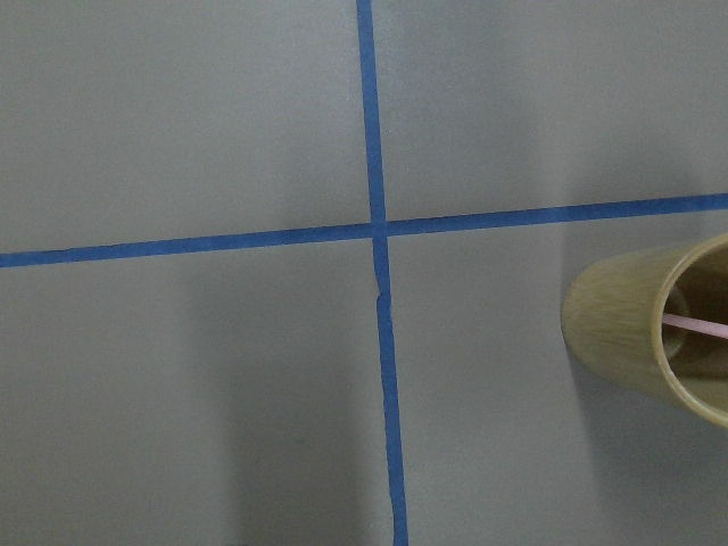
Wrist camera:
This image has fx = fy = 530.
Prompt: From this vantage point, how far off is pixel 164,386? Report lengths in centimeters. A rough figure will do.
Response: About 36 cm

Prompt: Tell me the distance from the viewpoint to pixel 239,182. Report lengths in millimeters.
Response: About 361 mm

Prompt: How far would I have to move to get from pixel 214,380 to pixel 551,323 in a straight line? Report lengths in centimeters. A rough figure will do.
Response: About 23 cm

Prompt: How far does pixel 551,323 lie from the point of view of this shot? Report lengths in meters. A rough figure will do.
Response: About 0.34 m

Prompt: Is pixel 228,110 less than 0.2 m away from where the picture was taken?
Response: No

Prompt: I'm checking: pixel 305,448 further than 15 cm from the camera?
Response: Yes

